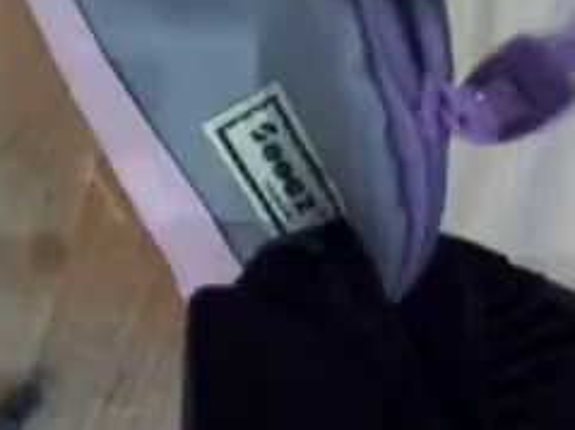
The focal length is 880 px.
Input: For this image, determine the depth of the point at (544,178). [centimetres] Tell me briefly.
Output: In camera coordinates, the point at (544,178) has a depth of 31.7 centimetres.
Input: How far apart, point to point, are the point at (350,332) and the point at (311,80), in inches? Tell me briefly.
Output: The Euclidean distance from the point at (350,332) to the point at (311,80) measures 2.1 inches.
